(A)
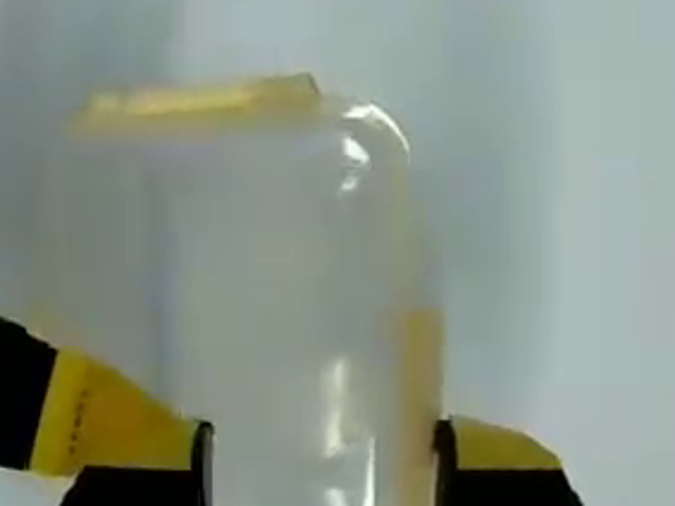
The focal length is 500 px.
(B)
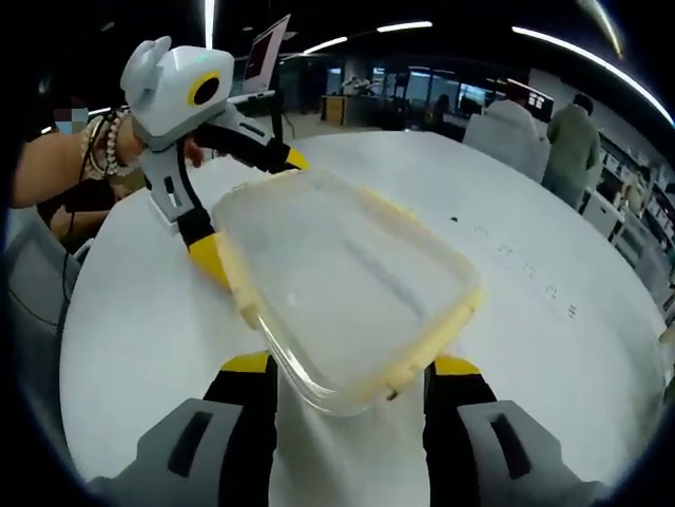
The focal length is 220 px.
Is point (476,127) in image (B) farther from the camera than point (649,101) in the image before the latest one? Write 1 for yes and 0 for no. 1
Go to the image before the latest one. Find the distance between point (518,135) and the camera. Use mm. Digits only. 183
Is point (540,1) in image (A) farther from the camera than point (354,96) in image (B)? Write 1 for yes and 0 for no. 0
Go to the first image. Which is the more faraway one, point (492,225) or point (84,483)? point (492,225)
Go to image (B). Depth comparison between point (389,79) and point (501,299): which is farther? point (389,79)
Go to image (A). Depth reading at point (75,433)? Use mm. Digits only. 92
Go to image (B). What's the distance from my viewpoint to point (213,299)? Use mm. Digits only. 170
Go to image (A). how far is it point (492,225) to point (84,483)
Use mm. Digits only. 160
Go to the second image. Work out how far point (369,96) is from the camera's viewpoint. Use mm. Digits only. 4241
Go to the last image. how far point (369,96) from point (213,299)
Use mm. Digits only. 5614
